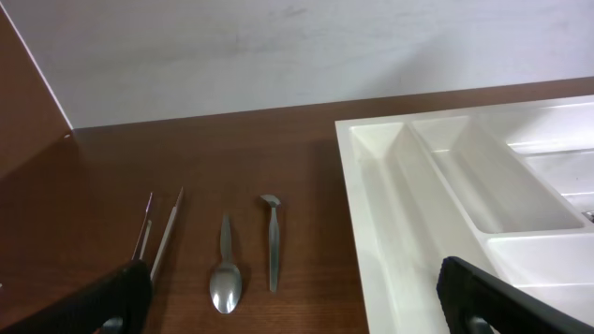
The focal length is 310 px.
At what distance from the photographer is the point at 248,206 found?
1.223ft

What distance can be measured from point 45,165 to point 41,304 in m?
0.348

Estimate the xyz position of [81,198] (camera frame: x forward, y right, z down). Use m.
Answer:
(0.432, -0.309, 0.046)

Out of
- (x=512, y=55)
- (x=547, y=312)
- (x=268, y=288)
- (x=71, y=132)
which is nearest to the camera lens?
(x=547, y=312)

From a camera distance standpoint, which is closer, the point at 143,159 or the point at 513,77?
the point at 143,159

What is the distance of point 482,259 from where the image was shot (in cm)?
22.3

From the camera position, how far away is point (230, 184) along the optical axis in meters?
0.417

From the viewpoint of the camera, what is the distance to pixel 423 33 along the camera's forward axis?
1.755 feet

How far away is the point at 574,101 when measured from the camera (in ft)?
1.282

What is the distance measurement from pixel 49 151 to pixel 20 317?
416 mm

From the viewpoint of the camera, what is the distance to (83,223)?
1.267 ft

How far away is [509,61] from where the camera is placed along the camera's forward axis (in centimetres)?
55.1

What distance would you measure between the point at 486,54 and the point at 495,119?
0.728ft

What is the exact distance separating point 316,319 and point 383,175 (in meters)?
0.211

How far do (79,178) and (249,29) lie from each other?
37.9cm

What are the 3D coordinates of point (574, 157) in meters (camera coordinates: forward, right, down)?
(0.368, 0.341, -0.011)

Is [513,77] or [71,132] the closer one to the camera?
[513,77]

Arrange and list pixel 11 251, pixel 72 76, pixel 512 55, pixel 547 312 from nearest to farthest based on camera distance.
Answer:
pixel 547 312 → pixel 11 251 → pixel 512 55 → pixel 72 76

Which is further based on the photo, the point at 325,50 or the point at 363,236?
the point at 325,50

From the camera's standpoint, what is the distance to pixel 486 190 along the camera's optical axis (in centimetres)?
34.5

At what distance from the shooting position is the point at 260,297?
0.876ft

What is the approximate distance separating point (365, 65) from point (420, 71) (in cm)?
10.3

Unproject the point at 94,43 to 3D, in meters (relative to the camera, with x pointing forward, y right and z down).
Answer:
(0.570, -0.383, -0.234)
